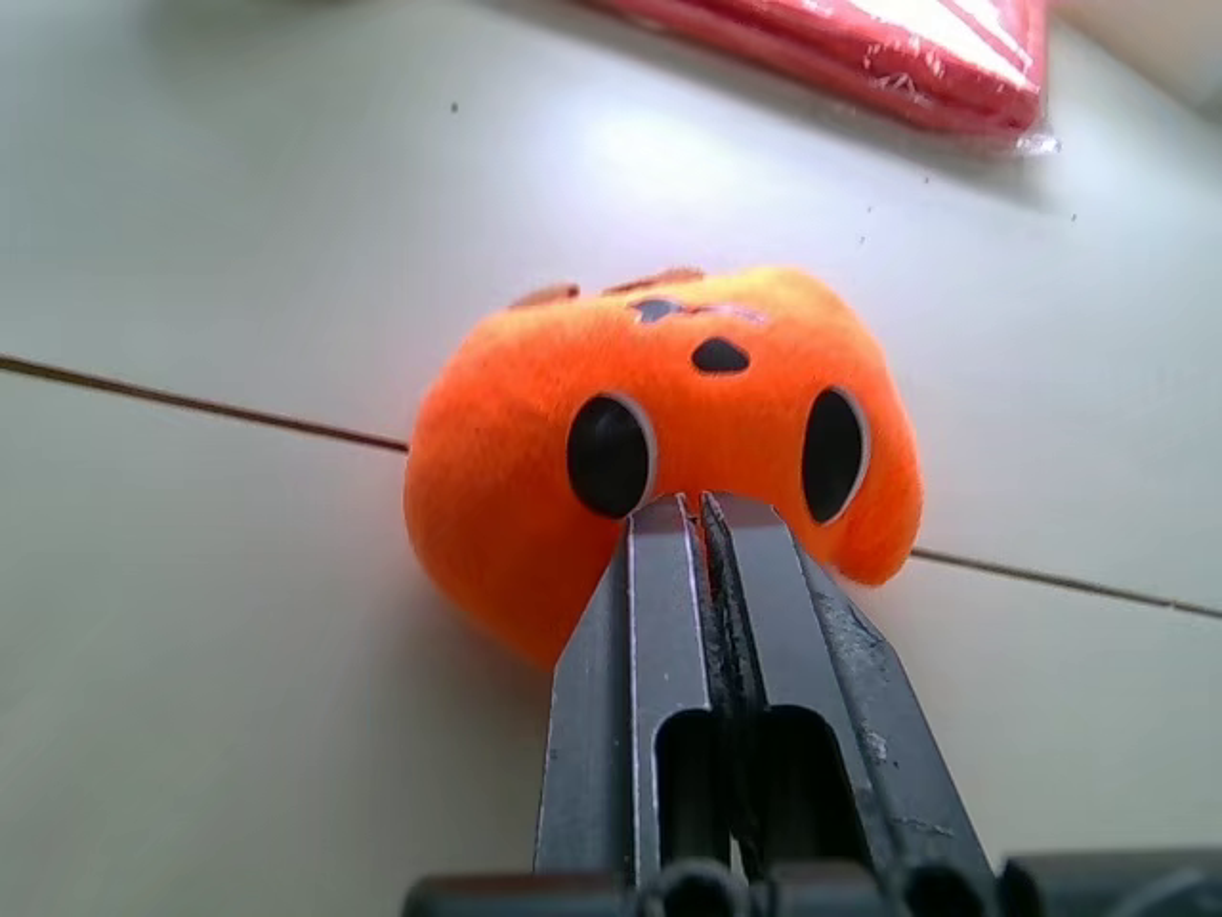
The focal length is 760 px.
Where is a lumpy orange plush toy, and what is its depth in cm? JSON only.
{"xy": [579, 409], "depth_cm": 10.8}
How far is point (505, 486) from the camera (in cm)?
11.0
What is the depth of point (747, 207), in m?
0.239
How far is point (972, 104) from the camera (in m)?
0.290
